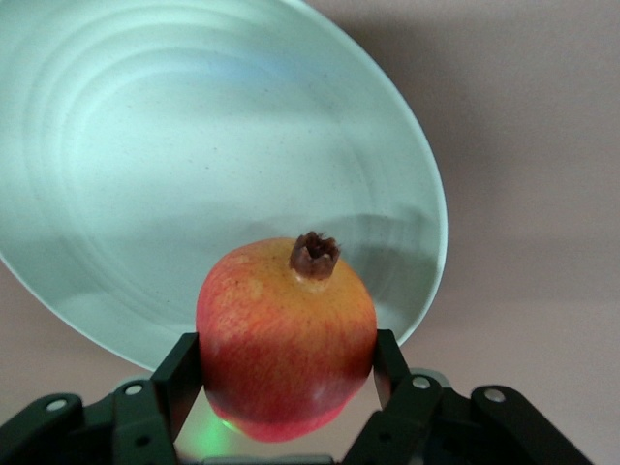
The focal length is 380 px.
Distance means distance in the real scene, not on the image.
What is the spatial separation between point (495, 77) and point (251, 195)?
11.0 centimetres

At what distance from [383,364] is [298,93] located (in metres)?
0.104

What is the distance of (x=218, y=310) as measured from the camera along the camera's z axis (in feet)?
0.424

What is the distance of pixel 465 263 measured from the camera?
7.06 inches

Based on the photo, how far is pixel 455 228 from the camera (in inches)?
6.72

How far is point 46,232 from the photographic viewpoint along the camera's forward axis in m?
0.196

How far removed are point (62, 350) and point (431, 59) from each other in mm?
296

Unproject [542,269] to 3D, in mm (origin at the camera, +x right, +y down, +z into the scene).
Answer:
(108, 17, 175)

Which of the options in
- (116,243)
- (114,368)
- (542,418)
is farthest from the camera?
(114,368)

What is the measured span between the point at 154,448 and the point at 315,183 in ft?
0.376

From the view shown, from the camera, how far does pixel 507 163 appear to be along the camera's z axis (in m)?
0.153

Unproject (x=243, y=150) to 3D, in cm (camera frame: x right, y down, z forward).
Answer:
(-3.0, -3.6, 16.2)

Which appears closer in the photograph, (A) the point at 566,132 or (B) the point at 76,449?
(B) the point at 76,449

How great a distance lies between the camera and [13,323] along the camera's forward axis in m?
0.257

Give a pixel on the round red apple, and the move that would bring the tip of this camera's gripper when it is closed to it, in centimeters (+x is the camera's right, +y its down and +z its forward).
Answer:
(286, 338), offset (0.2, -2.6, -4.4)

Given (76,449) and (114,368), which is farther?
(114,368)

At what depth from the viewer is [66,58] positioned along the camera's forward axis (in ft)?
0.484

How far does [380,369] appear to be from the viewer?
0.136 metres
